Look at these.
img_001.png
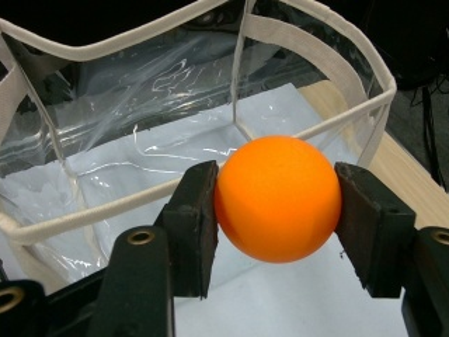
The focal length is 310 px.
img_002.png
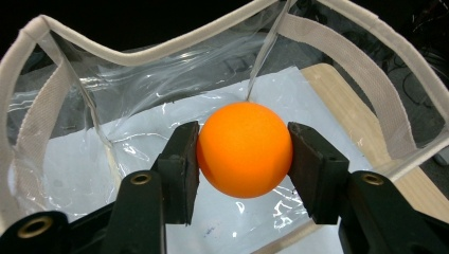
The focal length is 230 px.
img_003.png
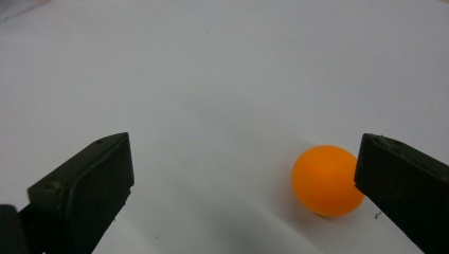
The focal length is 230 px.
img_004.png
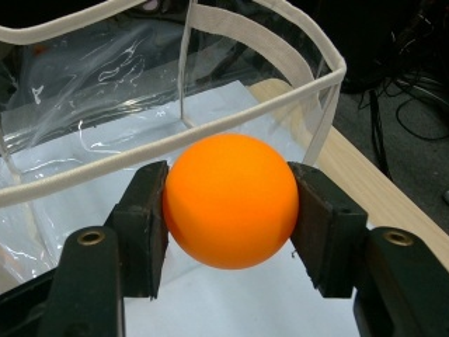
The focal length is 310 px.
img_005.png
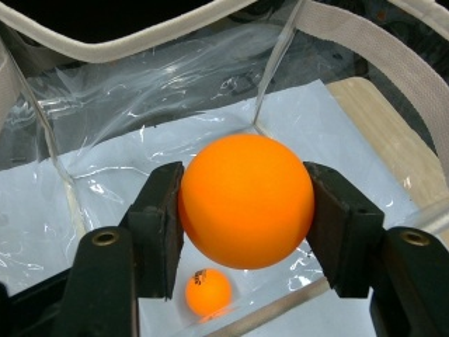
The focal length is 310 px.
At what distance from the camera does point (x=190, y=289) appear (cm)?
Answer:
25.8
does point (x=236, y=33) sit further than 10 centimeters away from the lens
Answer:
yes
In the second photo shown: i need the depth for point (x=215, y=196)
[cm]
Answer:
31.1
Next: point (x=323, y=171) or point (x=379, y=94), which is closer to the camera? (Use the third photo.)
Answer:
point (x=323, y=171)
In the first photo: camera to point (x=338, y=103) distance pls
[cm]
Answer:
50.0
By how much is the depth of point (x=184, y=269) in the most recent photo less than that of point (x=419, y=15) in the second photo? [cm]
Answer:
99.6
